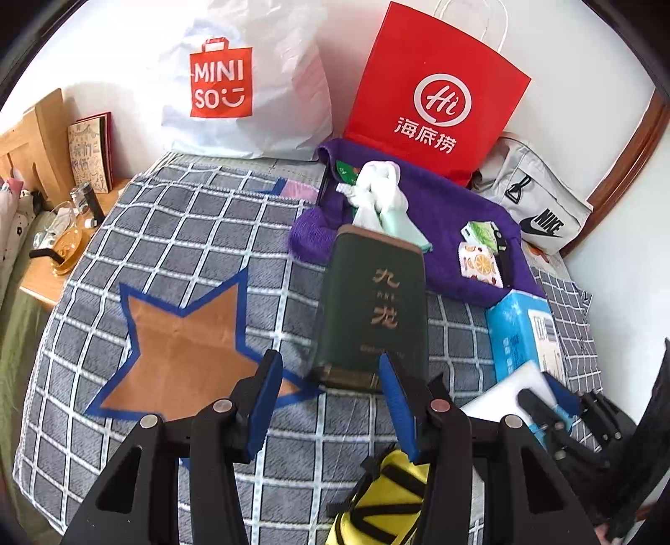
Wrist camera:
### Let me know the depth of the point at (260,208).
Seen from the camera, the point at (260,208) lies at a depth of 275 mm.

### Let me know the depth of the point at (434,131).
Seen from the camera, the point at (434,131) lies at a depth of 304 mm.

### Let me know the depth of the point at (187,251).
Seen from the camera, the point at (187,251) lies at a depth of 224 mm.

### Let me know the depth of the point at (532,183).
Seen from the camera, the point at (532,183) lies at a depth of 331 mm.

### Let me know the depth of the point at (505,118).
Seen from the camera, the point at (505,118) lies at a depth of 252 mm.

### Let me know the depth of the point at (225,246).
Seen from the camera, the point at (225,246) lies at a depth of 238 mm.

